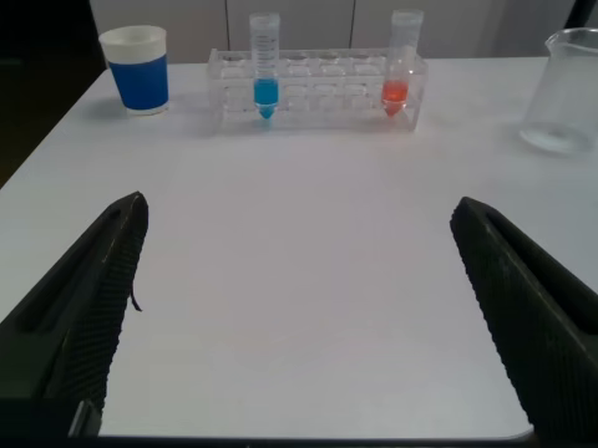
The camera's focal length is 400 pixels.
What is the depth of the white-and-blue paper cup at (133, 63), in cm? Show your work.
True size ≈ 10.6 cm
Edge pixels: (131, 27), (136, 114)
Apparent size = √((136 − 131)² + (114 − 27)²) = 87 px
Distance = focal length × true size / apparent size = 400 × 10.6 / 87 = 48.7 cm
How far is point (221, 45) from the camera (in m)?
1.33
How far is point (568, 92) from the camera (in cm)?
39.8
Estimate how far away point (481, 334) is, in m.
0.26
